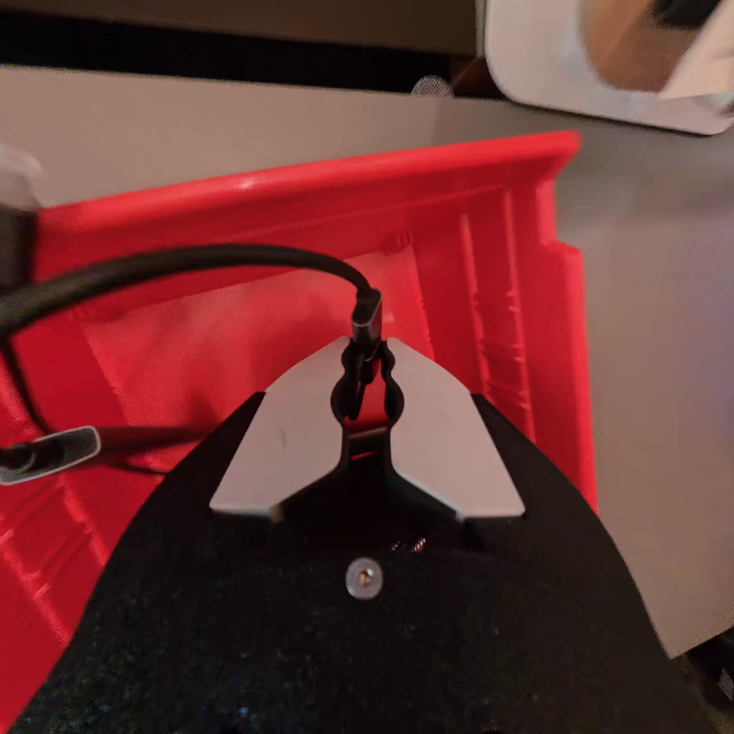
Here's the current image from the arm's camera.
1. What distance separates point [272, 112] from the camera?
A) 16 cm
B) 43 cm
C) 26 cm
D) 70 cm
A)
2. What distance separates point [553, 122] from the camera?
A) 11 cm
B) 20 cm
B)
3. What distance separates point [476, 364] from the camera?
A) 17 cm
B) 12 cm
A)
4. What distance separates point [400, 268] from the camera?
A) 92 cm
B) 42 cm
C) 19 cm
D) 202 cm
C)
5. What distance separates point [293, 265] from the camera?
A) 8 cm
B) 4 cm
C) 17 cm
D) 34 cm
A)
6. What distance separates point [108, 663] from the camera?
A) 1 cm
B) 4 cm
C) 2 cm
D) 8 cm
B)
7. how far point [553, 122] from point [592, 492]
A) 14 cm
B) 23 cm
B)
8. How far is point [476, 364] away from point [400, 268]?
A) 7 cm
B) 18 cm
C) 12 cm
A)
